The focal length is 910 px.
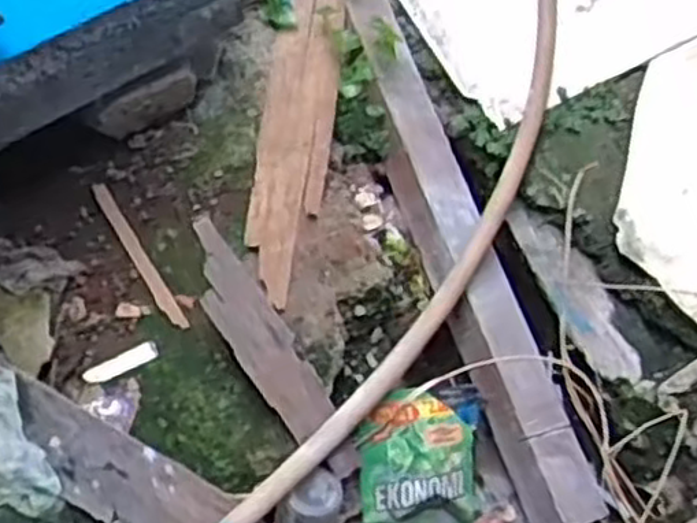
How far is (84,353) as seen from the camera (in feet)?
2.41

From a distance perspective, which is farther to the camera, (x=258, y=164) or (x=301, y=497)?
(x=258, y=164)

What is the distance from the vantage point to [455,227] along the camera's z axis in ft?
2.64

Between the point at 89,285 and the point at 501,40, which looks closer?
the point at 89,285

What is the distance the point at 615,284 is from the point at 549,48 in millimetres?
238

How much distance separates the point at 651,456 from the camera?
0.73 m

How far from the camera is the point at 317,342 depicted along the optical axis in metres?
0.73

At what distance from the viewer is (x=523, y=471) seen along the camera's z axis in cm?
74.0

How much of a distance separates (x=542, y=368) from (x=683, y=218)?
0.35m

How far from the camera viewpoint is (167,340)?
0.74m

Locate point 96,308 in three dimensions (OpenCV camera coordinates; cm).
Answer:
(-20.5, 3.8, 74.7)

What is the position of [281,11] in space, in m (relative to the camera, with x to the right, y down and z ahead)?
(-0.062, -0.233, 0.843)

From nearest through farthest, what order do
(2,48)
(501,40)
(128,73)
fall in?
1. (2,48)
2. (128,73)
3. (501,40)

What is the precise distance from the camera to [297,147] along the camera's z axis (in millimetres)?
791

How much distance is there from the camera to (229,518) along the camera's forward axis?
68.0cm

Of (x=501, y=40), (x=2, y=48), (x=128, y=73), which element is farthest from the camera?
(x=501, y=40)

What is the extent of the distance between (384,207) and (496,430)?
0.751 feet

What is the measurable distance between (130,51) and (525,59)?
36.7 centimetres

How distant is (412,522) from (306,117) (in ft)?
1.20

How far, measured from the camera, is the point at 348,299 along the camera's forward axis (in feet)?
2.44

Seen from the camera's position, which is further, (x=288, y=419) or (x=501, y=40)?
(x=501, y=40)

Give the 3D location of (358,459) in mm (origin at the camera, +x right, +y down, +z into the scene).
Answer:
(8, 160, 739)

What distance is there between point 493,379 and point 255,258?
223 millimetres
